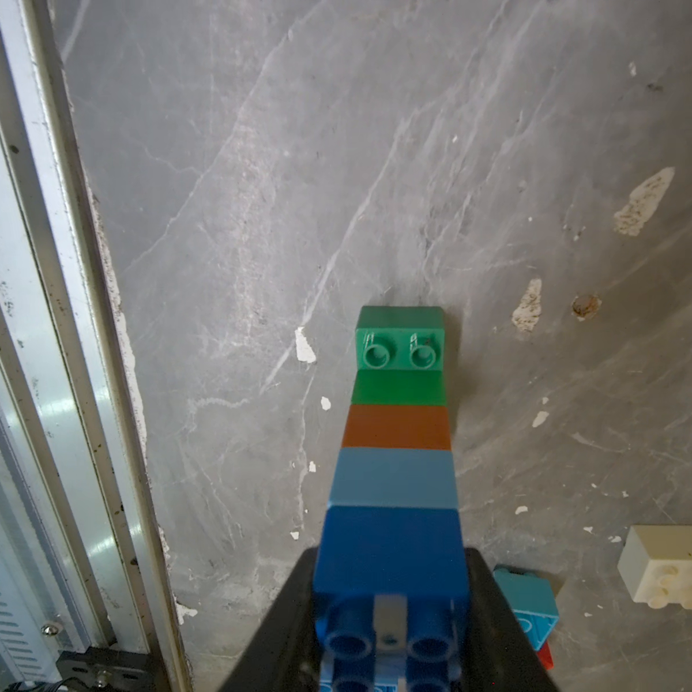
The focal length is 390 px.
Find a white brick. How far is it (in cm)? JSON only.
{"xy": [669, 566], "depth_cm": 18.3}
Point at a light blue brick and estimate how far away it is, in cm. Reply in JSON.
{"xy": [527, 598], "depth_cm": 19.9}
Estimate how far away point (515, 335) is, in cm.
14.6
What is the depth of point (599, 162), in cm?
11.8
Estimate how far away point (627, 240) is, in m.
0.128
